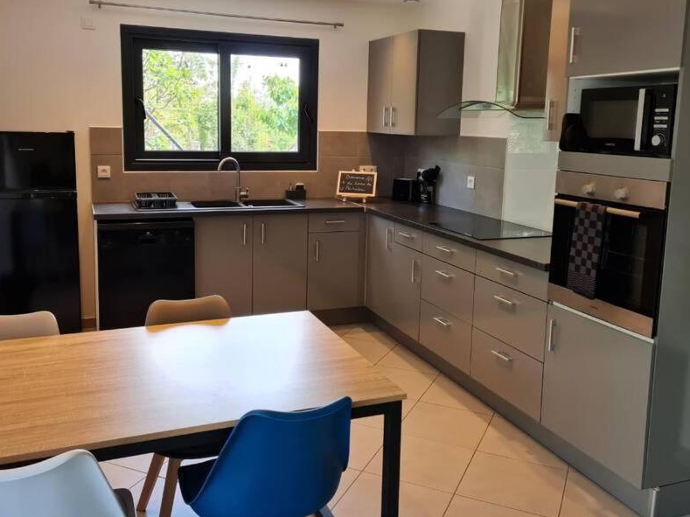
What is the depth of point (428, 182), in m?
4.96
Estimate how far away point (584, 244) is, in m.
2.61
